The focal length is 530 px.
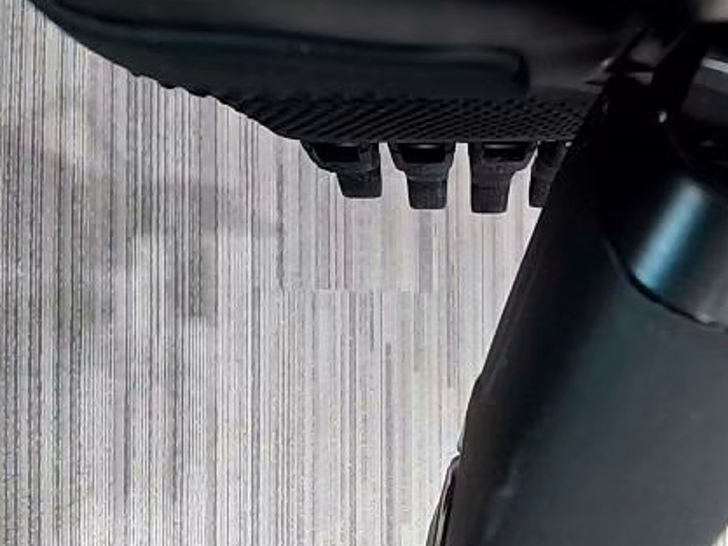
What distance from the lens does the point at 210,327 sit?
73.0cm

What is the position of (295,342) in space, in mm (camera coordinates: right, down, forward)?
(-93, 99, 798)

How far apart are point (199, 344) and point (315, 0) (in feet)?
2.316

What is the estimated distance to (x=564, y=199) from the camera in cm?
6.3

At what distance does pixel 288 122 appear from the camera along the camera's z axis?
0.097 metres

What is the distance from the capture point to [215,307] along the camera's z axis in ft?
2.401

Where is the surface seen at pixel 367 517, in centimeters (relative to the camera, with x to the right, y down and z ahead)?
(1.0, 38.3, 87.4)

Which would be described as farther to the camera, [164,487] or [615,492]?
[164,487]

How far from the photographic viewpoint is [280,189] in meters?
0.777

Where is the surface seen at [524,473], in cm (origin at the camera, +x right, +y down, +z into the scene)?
(2.3, 2.8, 7.4)

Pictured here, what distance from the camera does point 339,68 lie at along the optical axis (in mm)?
64

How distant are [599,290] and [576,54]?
0.087 feet

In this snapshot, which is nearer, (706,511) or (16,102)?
(706,511)

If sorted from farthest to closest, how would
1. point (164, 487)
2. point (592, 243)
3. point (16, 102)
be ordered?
point (164, 487), point (16, 102), point (592, 243)

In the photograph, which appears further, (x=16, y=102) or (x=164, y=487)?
(x=164, y=487)

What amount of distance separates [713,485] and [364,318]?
2.625ft

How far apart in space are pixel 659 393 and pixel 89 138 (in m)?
0.697

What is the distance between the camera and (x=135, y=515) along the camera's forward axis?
0.688 metres

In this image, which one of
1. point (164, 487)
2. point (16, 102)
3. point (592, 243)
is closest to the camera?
point (592, 243)

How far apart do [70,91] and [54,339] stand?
0.873ft

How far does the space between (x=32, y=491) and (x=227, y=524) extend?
223 millimetres

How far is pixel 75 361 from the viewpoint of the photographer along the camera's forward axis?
2.140 feet

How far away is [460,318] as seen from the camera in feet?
3.263
